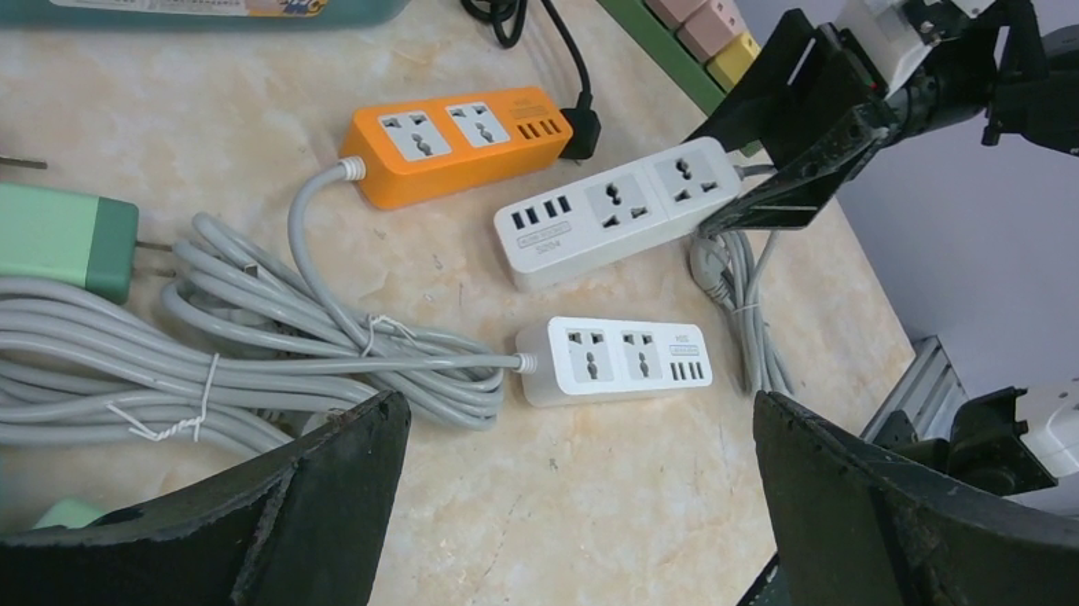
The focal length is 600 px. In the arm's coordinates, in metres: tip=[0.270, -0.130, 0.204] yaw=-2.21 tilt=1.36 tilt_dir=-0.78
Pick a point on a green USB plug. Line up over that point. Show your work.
Green USB plug: at (61, 234)
Where the gripper would land: (362, 508)
Offset right in the picture ≈ -0.142 m
Offset up in the picture ≈ 0.086 m
Picture right, in the arm's axes = (cos(yaw), sin(yaw)) = (cos(-2.21), sin(-2.21)) = (-0.597, -0.803)
Picture up, in the arm's axes = (-sin(yaw), cos(yaw)) = (0.803, -0.597)
Move = offset right × picture right + offset up × picture up = -0.142 × (-0.597, -0.803) + 0.086 × (0.803, -0.597) = (0.154, 0.063) m
Goal = tip + move = (0.270, -0.130) + (0.154, 0.063) = (0.424, -0.067) m
Distance to move = √(0.154² + 0.063²) = 0.166 m
Lined up to begin with (within 0.02 m)? 0.166 ≥ 0.02, so no
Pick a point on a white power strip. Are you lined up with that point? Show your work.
White power strip: at (639, 205)
Where the gripper would land: (362, 508)
Offset right in the picture ≈ 0.121 m
Offset up in the picture ≈ 0.187 m
Picture right, in the arm's axes = (cos(yaw), sin(yaw)) = (cos(-2.21), sin(-2.21)) = (-0.597, -0.803)
Picture up, in the arm's axes = (-sin(yaw), cos(yaw)) = (0.803, -0.597)
Move = offset right × picture right + offset up × picture up = 0.121 × (-0.597, -0.803) + 0.187 × (0.803, -0.597) = (0.078, -0.209) m
Goal = tip + move = (0.270, -0.130) + (0.078, -0.209) = (0.348, -0.339) m
Distance to move = √(0.078² + (-0.209)²) = 0.223 m
Lined up (within 0.02 m)? 0.223 ≥ 0.02, so no
